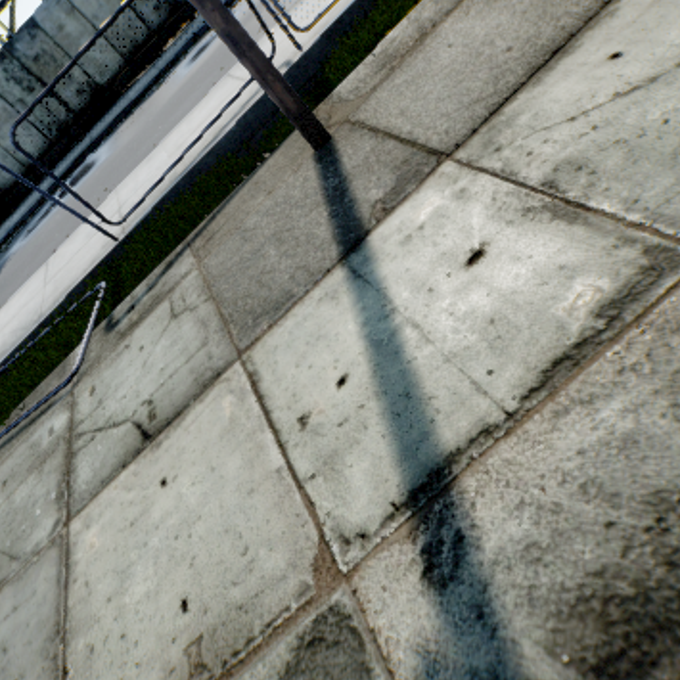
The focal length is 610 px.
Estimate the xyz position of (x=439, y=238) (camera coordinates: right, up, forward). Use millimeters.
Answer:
(592, 636, 3868)

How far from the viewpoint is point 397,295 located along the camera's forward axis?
3777 millimetres

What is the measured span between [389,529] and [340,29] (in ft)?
25.2

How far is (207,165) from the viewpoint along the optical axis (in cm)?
860

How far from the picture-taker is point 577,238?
3.17m

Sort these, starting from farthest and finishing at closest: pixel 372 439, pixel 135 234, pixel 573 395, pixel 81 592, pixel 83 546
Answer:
pixel 135 234
pixel 83 546
pixel 81 592
pixel 372 439
pixel 573 395

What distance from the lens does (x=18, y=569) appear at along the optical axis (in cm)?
463

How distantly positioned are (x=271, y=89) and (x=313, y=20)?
449cm

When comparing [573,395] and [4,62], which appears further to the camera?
[4,62]

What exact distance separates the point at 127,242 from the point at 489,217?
6.42 metres

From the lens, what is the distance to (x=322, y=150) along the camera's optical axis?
588cm

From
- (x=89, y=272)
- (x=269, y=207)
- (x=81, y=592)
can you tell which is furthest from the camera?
(x=89, y=272)

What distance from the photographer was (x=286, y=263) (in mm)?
4935

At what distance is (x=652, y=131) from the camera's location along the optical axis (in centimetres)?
331

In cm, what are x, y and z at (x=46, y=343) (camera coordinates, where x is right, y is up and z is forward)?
(-403, -5, 798)

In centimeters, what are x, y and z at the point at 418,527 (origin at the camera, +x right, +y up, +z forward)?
(32, -80, 271)

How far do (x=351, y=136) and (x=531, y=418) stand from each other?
3.74 meters

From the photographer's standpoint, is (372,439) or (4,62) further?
(4,62)

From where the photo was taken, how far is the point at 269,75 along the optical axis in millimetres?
5427

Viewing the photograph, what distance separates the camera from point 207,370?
467cm

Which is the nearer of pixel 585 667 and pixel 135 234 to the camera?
pixel 585 667

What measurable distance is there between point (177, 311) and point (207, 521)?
2.67m

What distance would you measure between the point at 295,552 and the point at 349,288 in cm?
180
